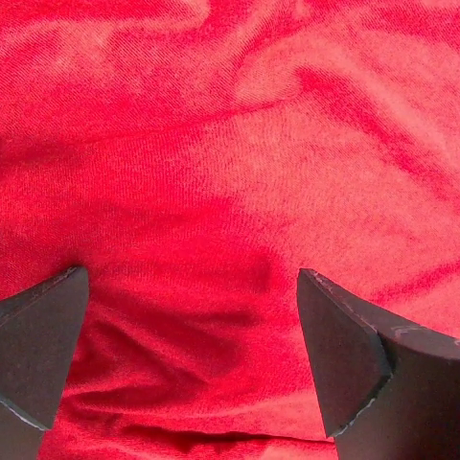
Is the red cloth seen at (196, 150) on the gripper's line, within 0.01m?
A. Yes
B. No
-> B
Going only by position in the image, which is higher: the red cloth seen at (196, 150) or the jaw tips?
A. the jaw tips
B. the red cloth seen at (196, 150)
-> B
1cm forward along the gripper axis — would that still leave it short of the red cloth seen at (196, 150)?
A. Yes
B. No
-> A
